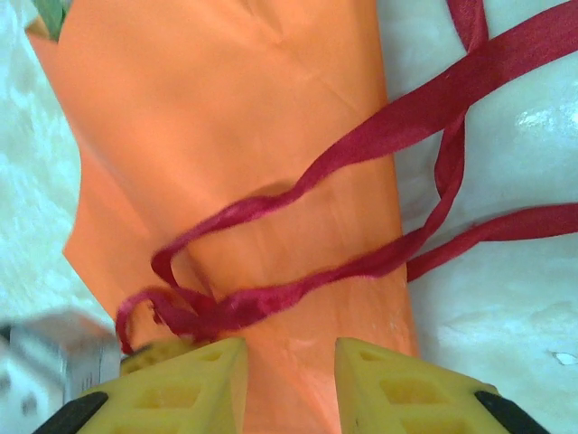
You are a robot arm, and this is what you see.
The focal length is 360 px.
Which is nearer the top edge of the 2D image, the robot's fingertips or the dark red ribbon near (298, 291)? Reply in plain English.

The dark red ribbon near (298, 291) is nearer the top of the 2D image than the robot's fingertips.

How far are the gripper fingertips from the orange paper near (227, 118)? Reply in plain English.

Straight-line range from the fingertips to the orange paper near (227, 118): 10.8 centimetres.

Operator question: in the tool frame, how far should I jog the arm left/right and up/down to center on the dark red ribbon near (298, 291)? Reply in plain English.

To center the dark red ribbon near (298, 291) on the tool axis, the gripper moves 0.4 centimetres to the right and 3.4 centimetres down.

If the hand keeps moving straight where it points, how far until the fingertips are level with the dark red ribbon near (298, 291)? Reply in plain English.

The forward offset of the dark red ribbon near (298, 291) from the gripper's fingertips along the tool axis is 7.3 centimetres.

